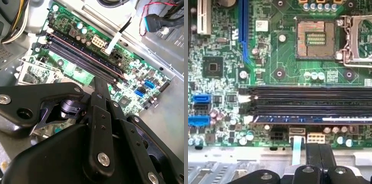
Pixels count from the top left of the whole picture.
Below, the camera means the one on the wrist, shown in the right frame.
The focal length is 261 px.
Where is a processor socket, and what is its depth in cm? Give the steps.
Position in the image: (316, 37)
Opposite edges: (296, 38), (334, 38)
Size in pixels = 334 - 296 = 38 px
Real size ≈ 4.1 cm
Distance = focal length · real size / size in pixels = 261 · 4.1 / 38 = 28.2 cm
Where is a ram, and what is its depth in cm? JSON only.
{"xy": [316, 117], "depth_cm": 27.2}
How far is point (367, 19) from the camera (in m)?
0.271
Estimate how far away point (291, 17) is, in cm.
28.1
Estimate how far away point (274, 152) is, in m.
0.297
